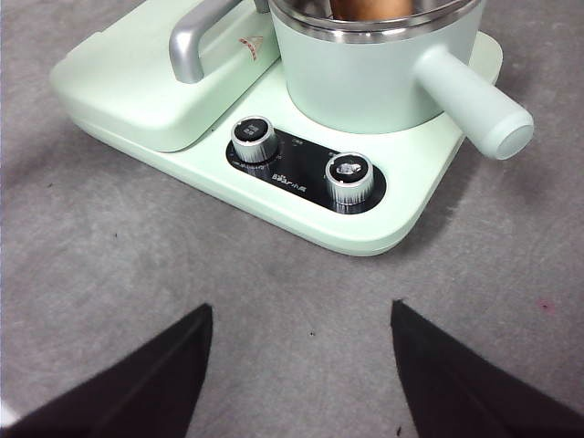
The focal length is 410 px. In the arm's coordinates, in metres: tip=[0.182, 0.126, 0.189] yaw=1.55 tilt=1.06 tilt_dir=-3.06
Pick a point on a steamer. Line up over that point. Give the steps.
Steamer: pixel (364, 83)
Where the gripper would land: (349, 437)
Error right in the picture ~ 0.034 m
Error up in the picture ~ 0.196 m
Picture right, in the arm's axes = (cos(yaw), sin(yaw)) = (cos(1.55), sin(1.55)) = (0.021, 1.000)
Picture up, in the arm's axes = (-sin(yaw), cos(yaw)) = (-1.000, 0.021)
Move = error right * picture right + error up * picture up = 0.034 * (0.021, 1.000) + 0.196 * (-1.000, 0.021) = (-0.195, 0.038) m
Target = tip + move = (0.182, 0.126) + (-0.195, 0.038) = (-0.013, 0.164) m
Distance to move = sqrt((-0.195)**2 + 0.038**2) = 0.199 m
Lined up before moving (within 0.02 m)? 0.199 >= 0.02, so no
